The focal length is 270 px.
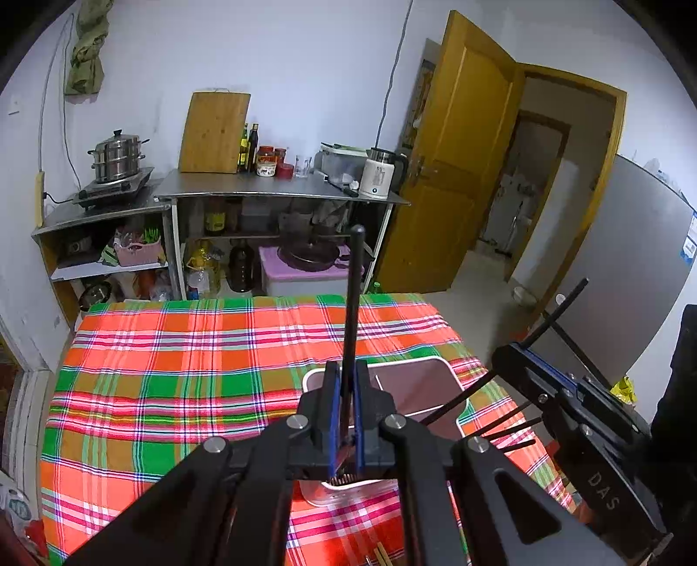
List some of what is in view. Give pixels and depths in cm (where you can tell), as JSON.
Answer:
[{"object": "plaid tablecloth", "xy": [174, 375], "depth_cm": 31.2}, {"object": "grey fridge", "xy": [632, 270]}, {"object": "black chopstick", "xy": [354, 296]}, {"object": "open wooden door", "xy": [453, 183], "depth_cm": 144.6}, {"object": "white utensil holder", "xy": [440, 370], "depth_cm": 25.6}, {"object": "steel counter", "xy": [279, 187], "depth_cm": 107.5}]

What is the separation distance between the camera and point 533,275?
2363mm

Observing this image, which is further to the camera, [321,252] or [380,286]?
[380,286]

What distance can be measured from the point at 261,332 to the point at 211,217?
1077 mm

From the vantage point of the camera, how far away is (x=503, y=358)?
0.401ft

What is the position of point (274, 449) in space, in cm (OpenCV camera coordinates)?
(-1.9, 4.2, 6.5)

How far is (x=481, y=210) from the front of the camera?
171.0cm

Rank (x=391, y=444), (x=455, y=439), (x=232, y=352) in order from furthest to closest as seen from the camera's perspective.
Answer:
(x=232, y=352)
(x=455, y=439)
(x=391, y=444)

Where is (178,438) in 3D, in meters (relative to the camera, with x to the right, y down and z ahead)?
(-0.194, 0.163, 0.238)

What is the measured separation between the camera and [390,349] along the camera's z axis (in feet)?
1.47

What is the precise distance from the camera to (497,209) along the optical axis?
3.06 meters

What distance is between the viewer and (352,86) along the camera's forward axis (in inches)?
46.04

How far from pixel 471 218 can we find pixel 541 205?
1273mm

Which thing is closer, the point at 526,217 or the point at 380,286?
the point at 380,286

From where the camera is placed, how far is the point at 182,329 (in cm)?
38.4

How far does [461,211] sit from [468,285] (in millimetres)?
914

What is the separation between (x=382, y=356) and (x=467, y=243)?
1.79 metres

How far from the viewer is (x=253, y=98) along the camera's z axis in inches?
40.58
